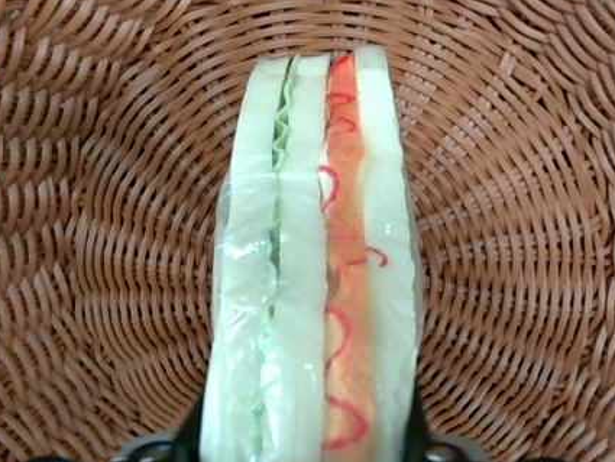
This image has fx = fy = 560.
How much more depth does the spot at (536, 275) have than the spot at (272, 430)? 9.1 cm
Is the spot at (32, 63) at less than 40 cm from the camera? yep
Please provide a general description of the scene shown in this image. A wrapped sandwich, apparently a model or toy, is held upright in front of a brown woven wicker surface. Its pale layers enclose a thin green filling and an orange filling marked with red squiggles. Parts of a dark gripper are visible along the bottom edge.
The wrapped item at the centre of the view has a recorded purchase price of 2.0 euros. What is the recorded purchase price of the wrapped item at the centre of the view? The recorded purchase price is 2.0 euros.
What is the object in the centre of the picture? A wrapped sandwich
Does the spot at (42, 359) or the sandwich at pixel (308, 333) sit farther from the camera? the spot at (42, 359)
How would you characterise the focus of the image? The image is somewhat soft, with limited fine detail.
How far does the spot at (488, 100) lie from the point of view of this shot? 20.5 cm
